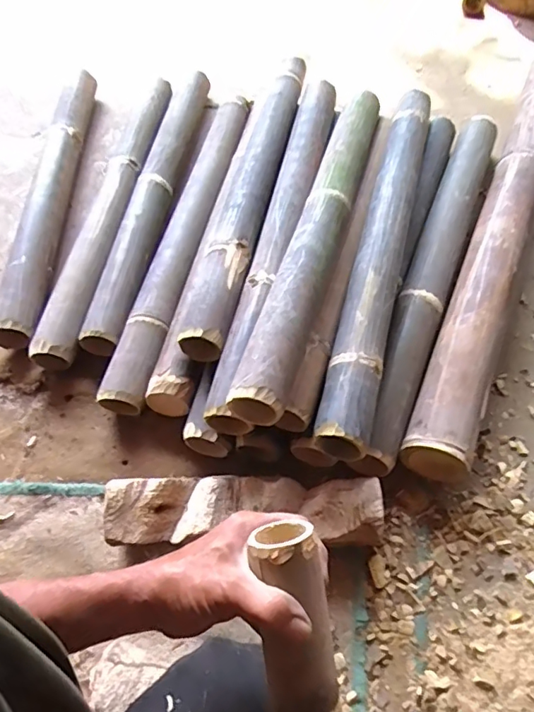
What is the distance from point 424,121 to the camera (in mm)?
837

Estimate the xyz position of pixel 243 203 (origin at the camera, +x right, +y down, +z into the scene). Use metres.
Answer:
(-0.034, -0.218, 0.722)

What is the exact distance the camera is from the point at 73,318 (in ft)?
2.299

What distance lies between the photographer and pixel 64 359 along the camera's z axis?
679mm

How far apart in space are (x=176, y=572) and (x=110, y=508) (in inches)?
8.29

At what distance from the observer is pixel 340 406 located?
52.8 centimetres

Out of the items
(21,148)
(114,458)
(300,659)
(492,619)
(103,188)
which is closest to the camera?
(300,659)

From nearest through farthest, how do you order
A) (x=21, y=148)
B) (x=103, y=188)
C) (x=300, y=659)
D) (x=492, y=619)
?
(x=300, y=659)
(x=492, y=619)
(x=103, y=188)
(x=21, y=148)

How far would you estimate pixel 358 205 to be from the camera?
742 millimetres

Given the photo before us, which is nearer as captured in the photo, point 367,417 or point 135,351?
point 367,417

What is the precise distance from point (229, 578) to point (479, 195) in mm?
721

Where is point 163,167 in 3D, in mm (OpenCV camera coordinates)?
(-180, -328, 880)

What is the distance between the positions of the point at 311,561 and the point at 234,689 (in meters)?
0.166

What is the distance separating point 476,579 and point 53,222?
78.1cm

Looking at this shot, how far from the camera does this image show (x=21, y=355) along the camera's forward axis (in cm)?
72.2

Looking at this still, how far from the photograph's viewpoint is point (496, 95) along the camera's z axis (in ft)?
3.412

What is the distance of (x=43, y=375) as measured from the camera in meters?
0.704

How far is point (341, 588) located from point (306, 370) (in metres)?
0.239

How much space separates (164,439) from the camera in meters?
0.651

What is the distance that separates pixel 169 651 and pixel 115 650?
0.215 ft

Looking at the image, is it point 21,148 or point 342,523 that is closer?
point 342,523

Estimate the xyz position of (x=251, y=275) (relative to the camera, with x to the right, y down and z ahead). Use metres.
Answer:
(-0.020, -0.104, 0.658)

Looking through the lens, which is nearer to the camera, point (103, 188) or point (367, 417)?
point (367, 417)
